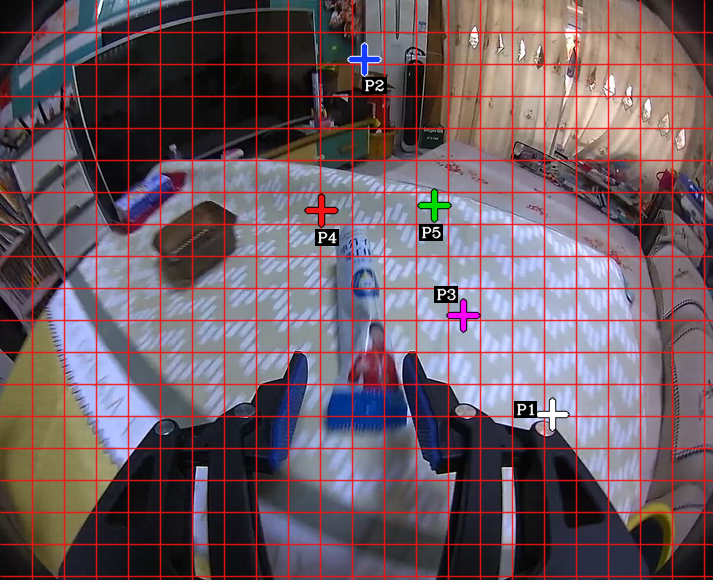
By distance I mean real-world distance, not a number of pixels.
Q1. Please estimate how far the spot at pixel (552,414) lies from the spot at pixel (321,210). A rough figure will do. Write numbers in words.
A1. twenty-four centimetres

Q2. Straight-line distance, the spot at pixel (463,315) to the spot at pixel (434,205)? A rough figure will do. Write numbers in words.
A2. ten centimetres

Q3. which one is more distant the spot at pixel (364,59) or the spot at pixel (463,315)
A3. the spot at pixel (364,59)

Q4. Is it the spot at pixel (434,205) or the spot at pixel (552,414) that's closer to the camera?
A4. the spot at pixel (552,414)

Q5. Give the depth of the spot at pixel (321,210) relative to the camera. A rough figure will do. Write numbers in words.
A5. twenty-four centimetres

